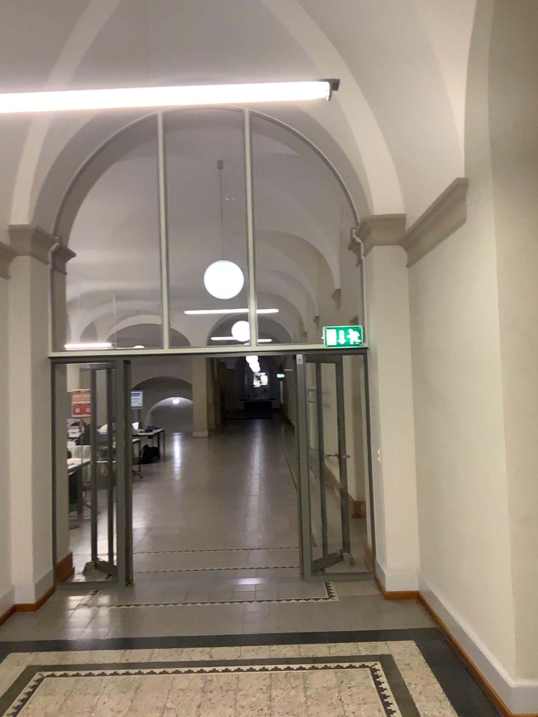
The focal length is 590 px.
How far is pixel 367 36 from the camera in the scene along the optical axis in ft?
13.6

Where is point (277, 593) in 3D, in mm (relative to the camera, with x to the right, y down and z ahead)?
(79, 2023, 4945)

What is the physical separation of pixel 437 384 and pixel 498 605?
5.50 feet

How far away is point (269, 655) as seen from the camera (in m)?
3.93

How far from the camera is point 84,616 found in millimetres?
4625

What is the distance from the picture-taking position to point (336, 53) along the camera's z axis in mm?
4582

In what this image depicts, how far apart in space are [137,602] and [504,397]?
3.42m

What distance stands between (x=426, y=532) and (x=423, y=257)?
2264 mm

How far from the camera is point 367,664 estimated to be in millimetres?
3785

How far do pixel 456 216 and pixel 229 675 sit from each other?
3.27 meters

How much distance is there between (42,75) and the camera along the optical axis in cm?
474

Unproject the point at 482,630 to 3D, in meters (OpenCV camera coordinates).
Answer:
(1.27, 1.65, 3.52)

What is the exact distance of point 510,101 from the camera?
3.24 meters

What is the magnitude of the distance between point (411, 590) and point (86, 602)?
8.76ft

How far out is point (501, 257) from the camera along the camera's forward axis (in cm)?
318

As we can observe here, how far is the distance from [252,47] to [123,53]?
1030 mm

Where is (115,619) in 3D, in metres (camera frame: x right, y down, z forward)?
(-1.17, 2.06, 4.56)

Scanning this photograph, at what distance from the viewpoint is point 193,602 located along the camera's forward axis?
4.82 m
